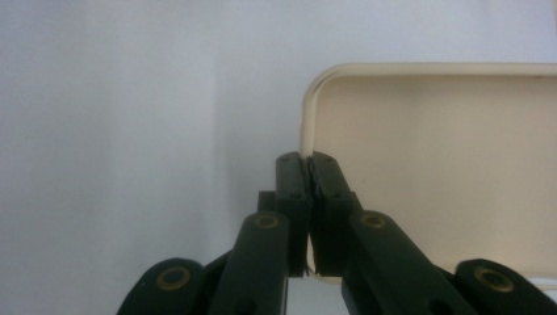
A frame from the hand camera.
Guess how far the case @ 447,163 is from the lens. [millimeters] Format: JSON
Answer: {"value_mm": 120}
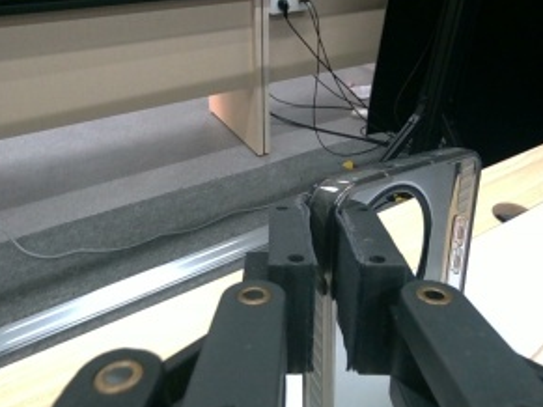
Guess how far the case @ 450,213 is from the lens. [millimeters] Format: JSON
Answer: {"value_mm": 155}
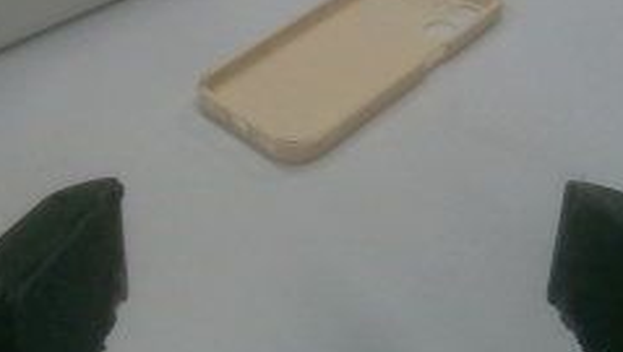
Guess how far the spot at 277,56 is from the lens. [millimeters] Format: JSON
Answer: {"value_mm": 312}
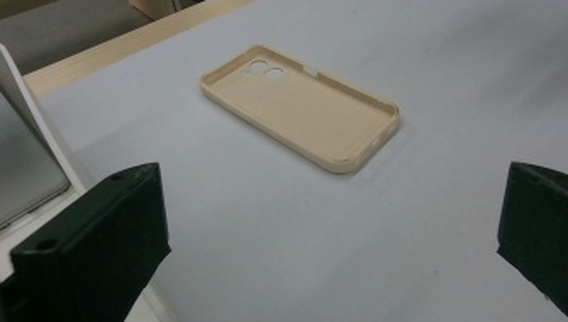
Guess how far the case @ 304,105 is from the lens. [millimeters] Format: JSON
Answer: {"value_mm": 310}
